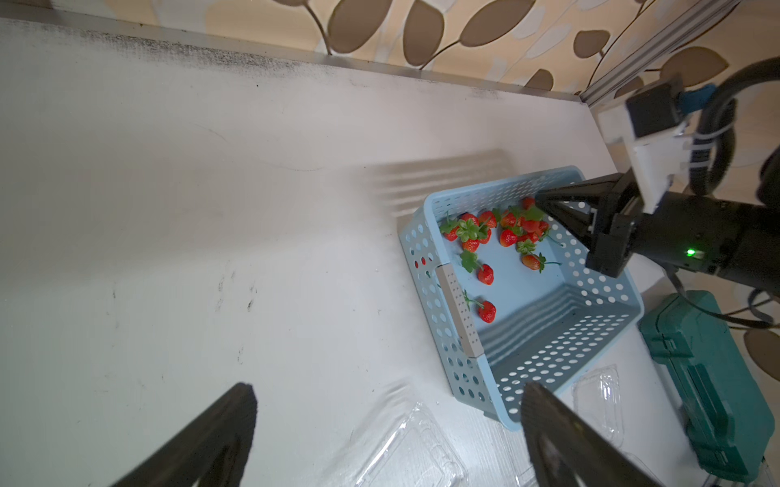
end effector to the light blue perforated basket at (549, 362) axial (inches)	6.2
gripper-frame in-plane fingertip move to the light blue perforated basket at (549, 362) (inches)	7.3 to the right and 6.7 down
